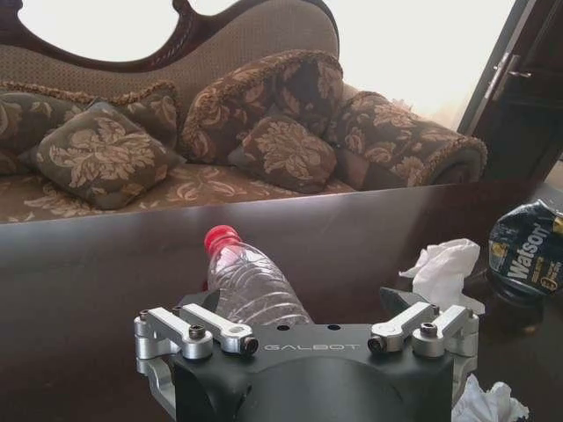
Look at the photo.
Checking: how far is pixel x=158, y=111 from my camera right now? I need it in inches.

50.1 inches

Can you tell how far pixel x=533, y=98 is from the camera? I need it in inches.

74.9 inches

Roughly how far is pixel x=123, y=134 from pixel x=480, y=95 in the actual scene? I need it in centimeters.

182.8 centimeters

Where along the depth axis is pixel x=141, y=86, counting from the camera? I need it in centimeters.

130.9 centimeters

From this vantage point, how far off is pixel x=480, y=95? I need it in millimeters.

1891 millimeters

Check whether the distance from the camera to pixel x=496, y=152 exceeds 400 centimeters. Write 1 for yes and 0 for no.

0

